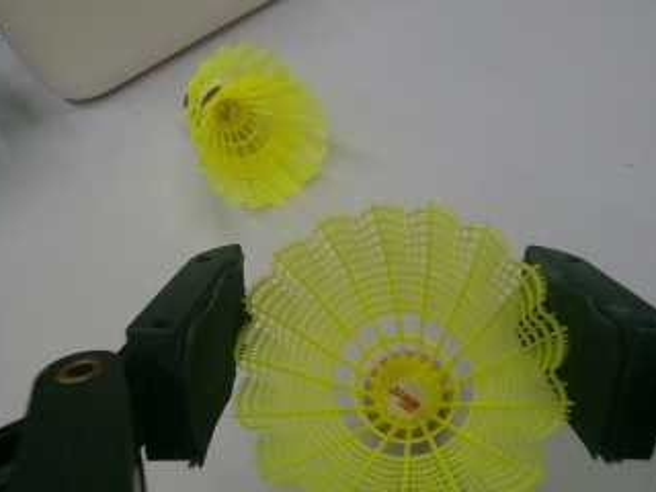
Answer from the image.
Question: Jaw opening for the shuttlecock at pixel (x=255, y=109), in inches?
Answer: 2.5

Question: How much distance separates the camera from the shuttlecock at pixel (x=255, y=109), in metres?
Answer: 0.242

